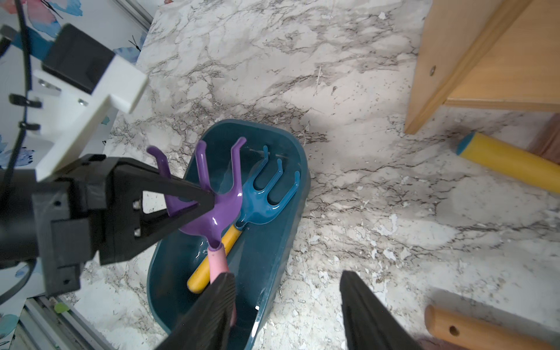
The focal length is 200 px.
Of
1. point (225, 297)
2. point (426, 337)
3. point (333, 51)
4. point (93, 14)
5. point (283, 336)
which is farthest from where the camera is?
point (93, 14)

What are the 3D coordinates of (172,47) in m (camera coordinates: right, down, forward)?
(-0.262, -0.283, 0.471)

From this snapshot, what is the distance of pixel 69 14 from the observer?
0.460 metres

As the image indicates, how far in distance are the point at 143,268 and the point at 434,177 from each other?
452 millimetres

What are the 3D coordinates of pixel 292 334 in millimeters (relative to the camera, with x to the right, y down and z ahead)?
(14, 175, 229)

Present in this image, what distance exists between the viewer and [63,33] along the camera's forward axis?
112mm

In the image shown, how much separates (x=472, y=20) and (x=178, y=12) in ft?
2.011

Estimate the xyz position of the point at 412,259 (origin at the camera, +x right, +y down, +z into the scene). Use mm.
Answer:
(136, 83, 203)

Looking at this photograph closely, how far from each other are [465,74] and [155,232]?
9.56 inches

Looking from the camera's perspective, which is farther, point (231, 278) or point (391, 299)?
point (391, 299)

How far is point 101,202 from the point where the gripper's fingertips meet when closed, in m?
0.109

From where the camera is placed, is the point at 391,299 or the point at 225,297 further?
the point at 391,299

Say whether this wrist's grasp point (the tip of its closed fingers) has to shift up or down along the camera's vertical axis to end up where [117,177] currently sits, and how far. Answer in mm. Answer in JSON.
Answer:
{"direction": "up", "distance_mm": 48}

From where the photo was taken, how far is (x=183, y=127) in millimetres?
387

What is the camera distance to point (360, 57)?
27.6 cm

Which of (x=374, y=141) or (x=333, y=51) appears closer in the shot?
(x=374, y=141)

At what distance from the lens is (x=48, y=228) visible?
0.344ft

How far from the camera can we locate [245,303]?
0.827ft

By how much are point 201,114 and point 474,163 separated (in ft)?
1.327

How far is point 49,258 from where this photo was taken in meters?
0.108

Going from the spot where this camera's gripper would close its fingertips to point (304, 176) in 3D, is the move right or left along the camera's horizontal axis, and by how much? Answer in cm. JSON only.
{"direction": "right", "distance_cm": 2.5}

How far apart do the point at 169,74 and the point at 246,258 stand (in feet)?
1.379

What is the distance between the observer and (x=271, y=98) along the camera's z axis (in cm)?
32.0

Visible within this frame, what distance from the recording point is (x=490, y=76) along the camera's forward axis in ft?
0.492

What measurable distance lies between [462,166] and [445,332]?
0.146 metres

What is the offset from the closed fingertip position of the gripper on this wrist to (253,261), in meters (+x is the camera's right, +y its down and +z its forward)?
(-0.038, 0.059, 0.168)

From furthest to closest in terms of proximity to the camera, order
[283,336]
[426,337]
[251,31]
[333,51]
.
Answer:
[251,31] → [333,51] → [283,336] → [426,337]
